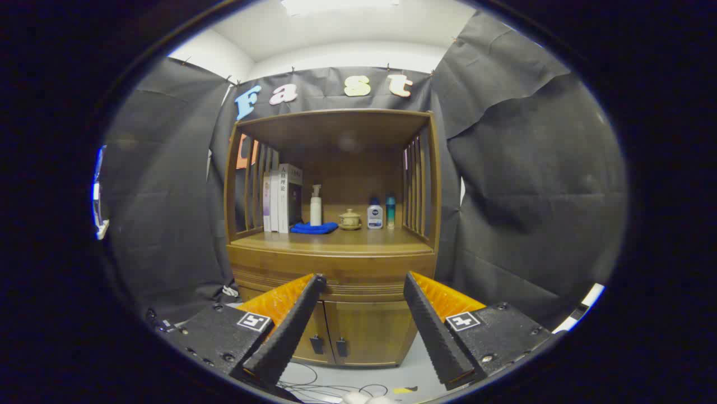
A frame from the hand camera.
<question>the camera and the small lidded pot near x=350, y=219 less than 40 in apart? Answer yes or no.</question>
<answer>Yes</answer>
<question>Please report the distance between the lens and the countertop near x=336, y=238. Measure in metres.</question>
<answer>It's 0.528 m away.</answer>
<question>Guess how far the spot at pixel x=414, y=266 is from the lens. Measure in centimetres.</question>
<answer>Roughly 37.7 cm from the viewpoint.</answer>
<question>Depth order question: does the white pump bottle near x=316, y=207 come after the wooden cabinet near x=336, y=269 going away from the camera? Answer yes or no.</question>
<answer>Yes</answer>
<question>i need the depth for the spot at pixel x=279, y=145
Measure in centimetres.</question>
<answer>About 60.9 cm from the camera.</answer>
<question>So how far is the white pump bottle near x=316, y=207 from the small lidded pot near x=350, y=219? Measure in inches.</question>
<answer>Straight line: 5.9 in.</answer>
